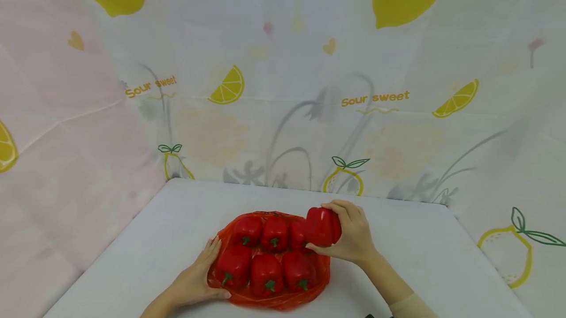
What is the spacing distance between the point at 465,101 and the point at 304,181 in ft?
1.63

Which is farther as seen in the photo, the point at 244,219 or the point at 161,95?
the point at 161,95

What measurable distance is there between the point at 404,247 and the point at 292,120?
48.9 centimetres

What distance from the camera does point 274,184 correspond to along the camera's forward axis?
724mm

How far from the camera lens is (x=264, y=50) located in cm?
47.5

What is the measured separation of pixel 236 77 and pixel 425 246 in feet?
2.27

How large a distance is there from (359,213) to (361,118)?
299mm

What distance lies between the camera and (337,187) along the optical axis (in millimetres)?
709

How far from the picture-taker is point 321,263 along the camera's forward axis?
18.13 inches

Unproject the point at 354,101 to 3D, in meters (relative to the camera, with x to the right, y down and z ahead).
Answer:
(0.173, -0.167, 0.542)

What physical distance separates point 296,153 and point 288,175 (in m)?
0.10

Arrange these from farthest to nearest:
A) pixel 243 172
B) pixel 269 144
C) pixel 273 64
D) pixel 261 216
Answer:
pixel 243 172
pixel 269 144
pixel 261 216
pixel 273 64

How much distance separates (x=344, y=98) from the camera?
0.54 m

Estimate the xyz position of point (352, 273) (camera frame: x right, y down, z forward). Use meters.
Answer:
(0.149, 0.298, 0.489)

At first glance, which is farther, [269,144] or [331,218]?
[269,144]

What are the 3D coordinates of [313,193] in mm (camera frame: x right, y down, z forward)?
(88, 132, 725)

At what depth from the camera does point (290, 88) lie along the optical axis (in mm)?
528

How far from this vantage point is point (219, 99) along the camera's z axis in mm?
550

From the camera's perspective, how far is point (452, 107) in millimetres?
530

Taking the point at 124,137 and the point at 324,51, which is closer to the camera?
the point at 324,51

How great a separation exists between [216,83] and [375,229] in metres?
0.63

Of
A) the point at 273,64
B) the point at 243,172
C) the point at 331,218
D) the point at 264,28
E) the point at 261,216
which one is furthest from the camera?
the point at 243,172

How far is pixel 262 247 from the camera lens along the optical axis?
51.6cm
